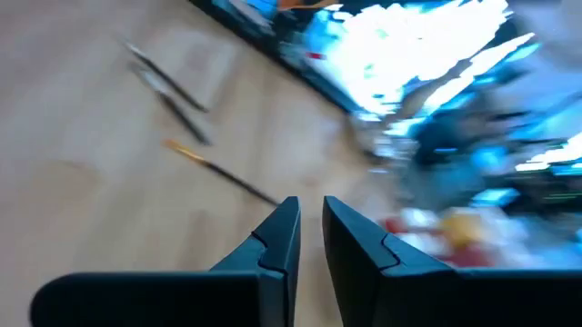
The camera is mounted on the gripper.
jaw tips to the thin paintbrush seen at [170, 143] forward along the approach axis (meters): 0.217
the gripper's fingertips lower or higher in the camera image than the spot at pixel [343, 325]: higher
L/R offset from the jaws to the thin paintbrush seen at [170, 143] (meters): 0.143 to the left
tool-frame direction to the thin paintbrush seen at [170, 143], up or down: down
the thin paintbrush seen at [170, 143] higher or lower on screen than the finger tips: higher
